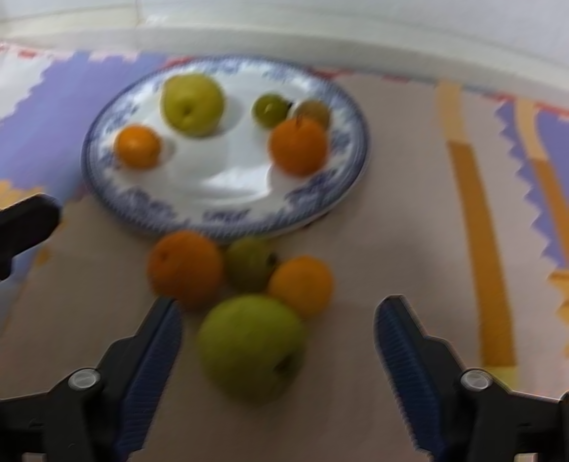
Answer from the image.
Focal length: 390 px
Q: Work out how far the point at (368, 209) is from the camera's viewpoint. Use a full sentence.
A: From where the picture was taken, the point at (368, 209) is about 255 millimeters away.
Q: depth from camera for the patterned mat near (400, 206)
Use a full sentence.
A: The distance between the lens and the patterned mat near (400, 206) is 257 millimeters.
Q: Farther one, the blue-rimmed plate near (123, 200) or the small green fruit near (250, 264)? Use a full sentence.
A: Comparing how far the blue-rimmed plate near (123, 200) and the small green fruit near (250, 264) are from the camera, the farther is the blue-rimmed plate.
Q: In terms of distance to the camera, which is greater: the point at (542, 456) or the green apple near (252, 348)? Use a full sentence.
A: Of the two, the point at (542, 456) and the green apple near (252, 348), the farther is the green apple near (252, 348).
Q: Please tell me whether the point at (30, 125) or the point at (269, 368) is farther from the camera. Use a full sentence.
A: Comparing how far the point at (30, 125) and the point at (269, 368) are from the camera, the farther is the point at (30, 125).
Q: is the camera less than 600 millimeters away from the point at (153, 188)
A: yep
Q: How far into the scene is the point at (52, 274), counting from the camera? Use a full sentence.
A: By my estimate, the point at (52, 274) is 213 millimeters from the camera.
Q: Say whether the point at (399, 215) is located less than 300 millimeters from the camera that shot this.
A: yep
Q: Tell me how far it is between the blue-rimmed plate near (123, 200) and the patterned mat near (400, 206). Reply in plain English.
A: Straight-line distance, the blue-rimmed plate near (123, 200) to the patterned mat near (400, 206): 185 millimeters.
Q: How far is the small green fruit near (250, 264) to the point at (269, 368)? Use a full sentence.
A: The 3D distance between the small green fruit near (250, 264) and the point at (269, 368) comes to 63 millimeters.
